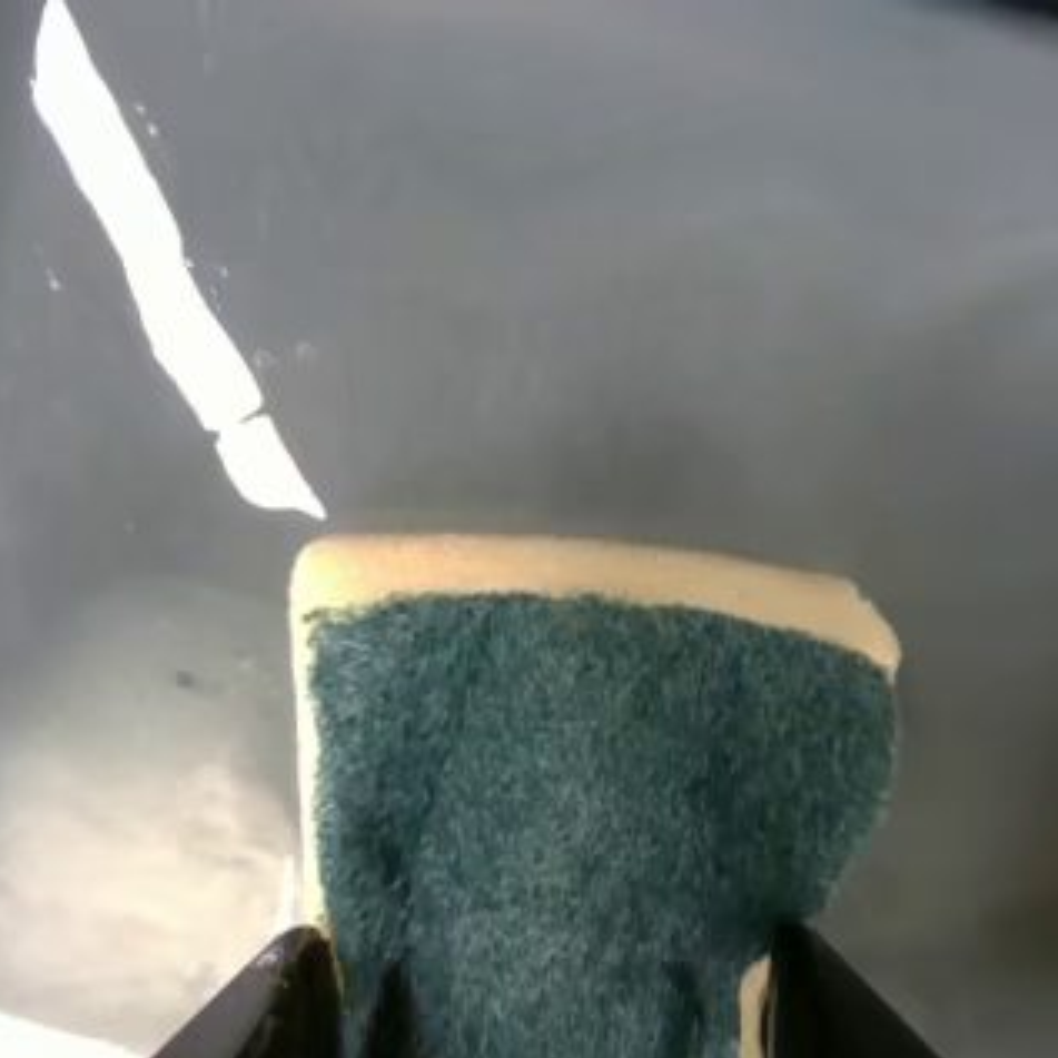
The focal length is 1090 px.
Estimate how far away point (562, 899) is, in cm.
8.8
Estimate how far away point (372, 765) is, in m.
0.087
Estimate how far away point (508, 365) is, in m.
0.110
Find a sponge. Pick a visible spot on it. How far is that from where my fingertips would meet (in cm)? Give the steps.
Where the fingertips would meet: pixel (542, 987), depth ≈ 9.5 cm
Sponge: pixel (599, 719), depth ≈ 8.6 cm
Ahead = object depth - fingertip depth = 8.6 - 9.5 = -0.9 cm
Right of the fingertips ≈ 0.5 cm
Down from the fingertips ≈ -2.5 cm
Straight-line distance = sqrt(ahead^2 + right^2 + down^2) = sqrt((-0.9)^2 + 0.5^2 + (-2.5)^2) = 2.7 cm
